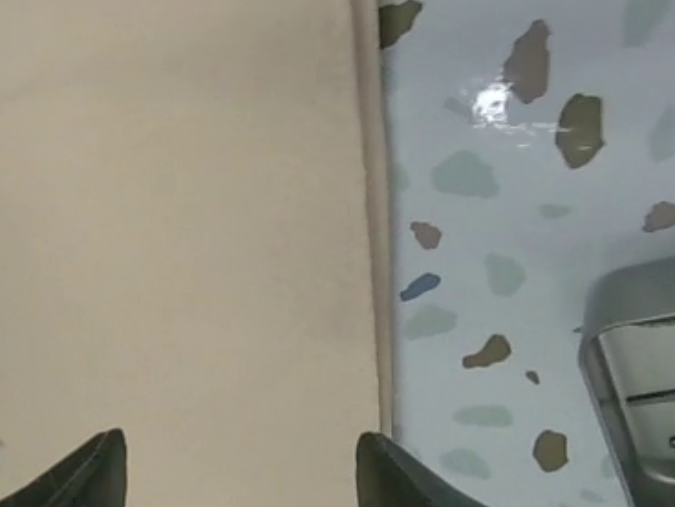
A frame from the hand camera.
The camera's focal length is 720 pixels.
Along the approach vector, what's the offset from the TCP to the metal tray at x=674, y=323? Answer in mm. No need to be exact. Approx. 62 mm.
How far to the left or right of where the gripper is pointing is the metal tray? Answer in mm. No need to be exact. 128 mm to the right.
